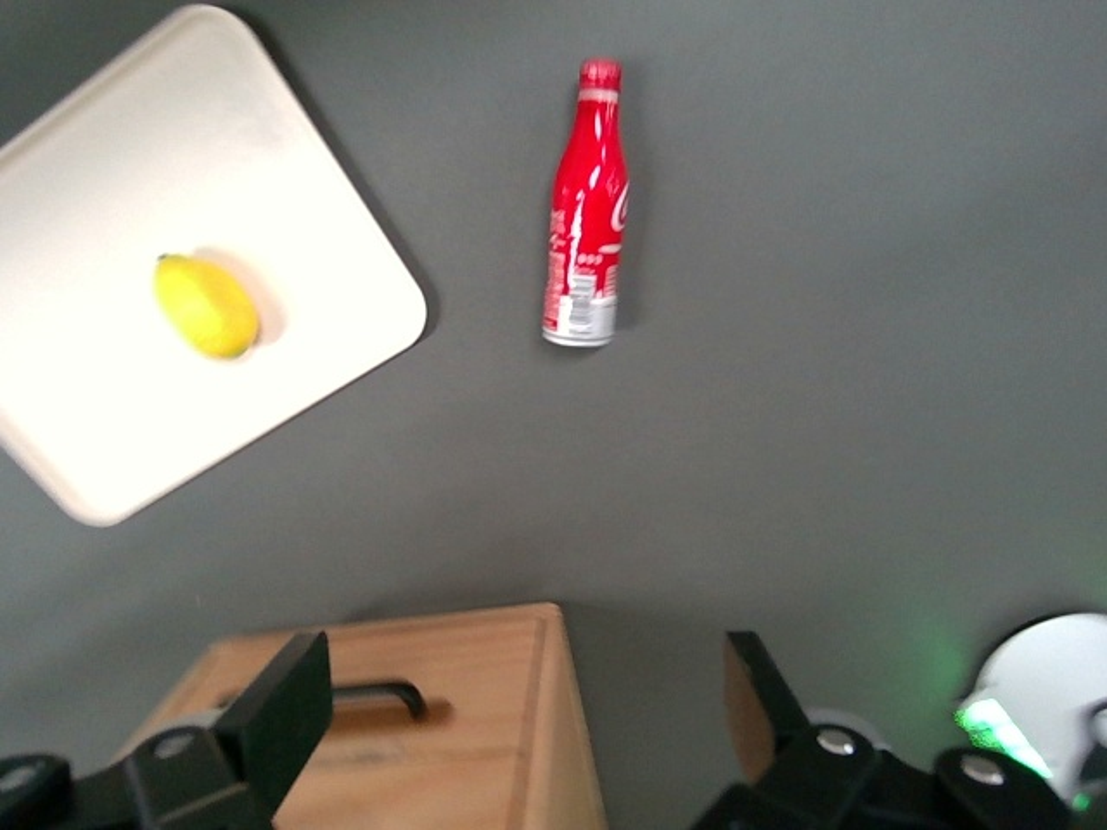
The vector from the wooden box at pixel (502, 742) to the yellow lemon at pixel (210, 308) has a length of 36.1 centimetres.
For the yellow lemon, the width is 5.2 centimetres.
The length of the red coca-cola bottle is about 18.4 centimetres.
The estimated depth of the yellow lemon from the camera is 46.6 centimetres.
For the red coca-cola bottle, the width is 4.9 centimetres.
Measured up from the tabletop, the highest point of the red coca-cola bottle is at 4.5 centimetres.
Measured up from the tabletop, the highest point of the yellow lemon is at 4.9 centimetres.
